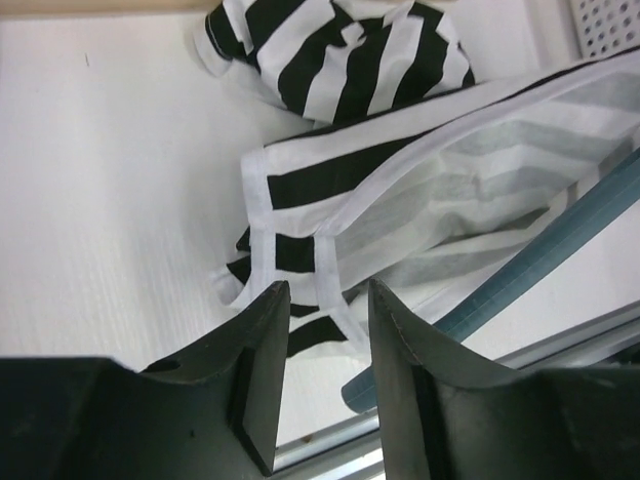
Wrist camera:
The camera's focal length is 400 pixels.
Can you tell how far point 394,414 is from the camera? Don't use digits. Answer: Nine centimetres
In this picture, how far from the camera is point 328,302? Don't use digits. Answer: Twenty-one centimetres
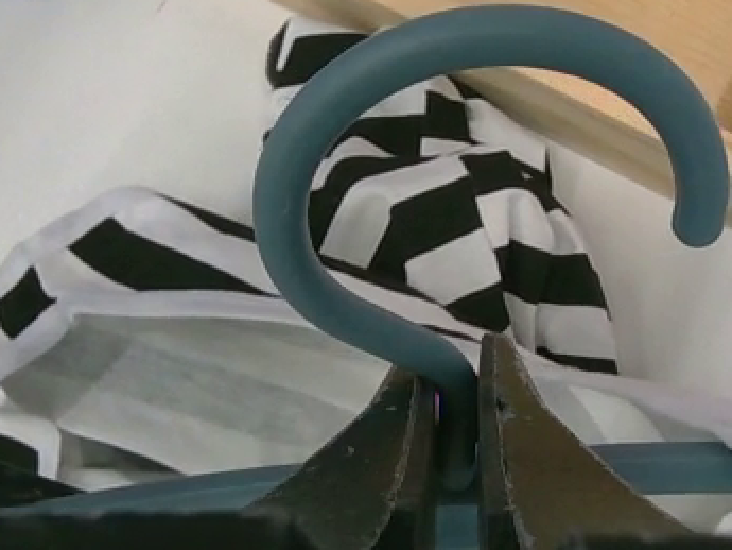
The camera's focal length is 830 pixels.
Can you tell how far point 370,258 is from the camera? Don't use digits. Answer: Thirty-one centimetres
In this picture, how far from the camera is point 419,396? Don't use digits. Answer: Eleven centimetres
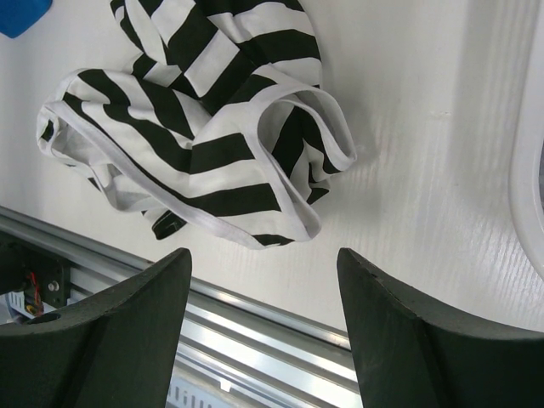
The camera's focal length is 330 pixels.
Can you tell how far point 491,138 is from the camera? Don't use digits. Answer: Twenty-one centimetres
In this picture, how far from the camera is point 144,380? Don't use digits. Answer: Nine centimetres
